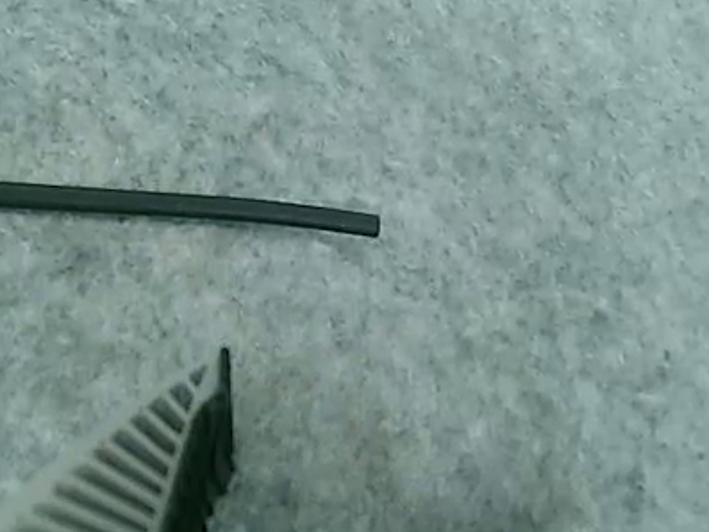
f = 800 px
- In terms of distance from the camera, does the spot at (522, 445) exceed the spot at (622, 34)? Yes or no?
- No
- What's the depth to the spot at (324, 343)?
- About 7.3 inches
- How much extra depth does the spot at (642, 204) have over the spot at (297, 477)?
- About 4.4 inches
- how far away is the spot at (642, 204) from the spot at (15, 193)
- About 8.2 inches
- What's the z-distance of the spot at (15, 193) from the camera?
- About 6.1 inches
- Tell me the distance from the viewpoint to the spot at (383, 465).
- About 7.2 inches
- Quick check: how far is the spot at (383, 465) from the spot at (297, 477)?
- About 0.9 inches
